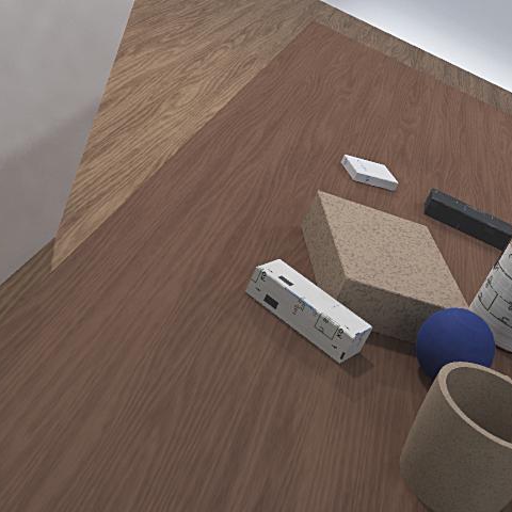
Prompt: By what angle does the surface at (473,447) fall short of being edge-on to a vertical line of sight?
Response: ~2 degrees.

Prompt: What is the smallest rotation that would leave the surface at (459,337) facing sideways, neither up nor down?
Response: ~40 degrees.

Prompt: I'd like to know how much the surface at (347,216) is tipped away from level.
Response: ~0 degrees.

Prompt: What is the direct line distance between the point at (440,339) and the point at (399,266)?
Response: ~10 centimetres.

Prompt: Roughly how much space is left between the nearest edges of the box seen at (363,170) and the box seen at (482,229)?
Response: ~4 centimetres.

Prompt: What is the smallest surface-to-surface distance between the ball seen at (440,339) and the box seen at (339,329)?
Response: ~4 centimetres.

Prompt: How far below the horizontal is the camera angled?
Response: ~26 degrees.

